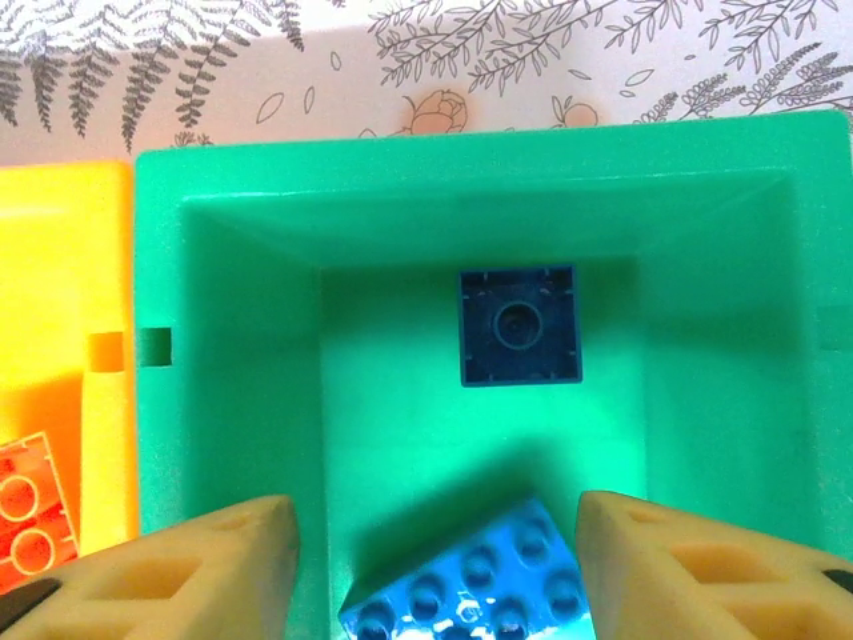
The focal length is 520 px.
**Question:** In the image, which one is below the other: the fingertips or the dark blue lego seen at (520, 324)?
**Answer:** the fingertips

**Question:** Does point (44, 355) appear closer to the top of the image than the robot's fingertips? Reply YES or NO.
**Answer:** YES

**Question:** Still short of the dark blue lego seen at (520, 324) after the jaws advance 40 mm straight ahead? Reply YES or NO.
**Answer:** YES

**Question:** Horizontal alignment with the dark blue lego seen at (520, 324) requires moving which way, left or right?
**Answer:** right

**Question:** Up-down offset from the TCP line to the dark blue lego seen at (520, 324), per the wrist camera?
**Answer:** up by 12 mm

